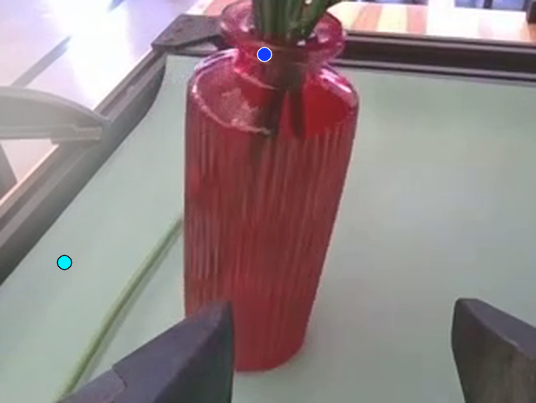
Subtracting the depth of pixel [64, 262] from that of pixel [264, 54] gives -12.8 cm.
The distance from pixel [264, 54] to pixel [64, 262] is 17.4 cm.
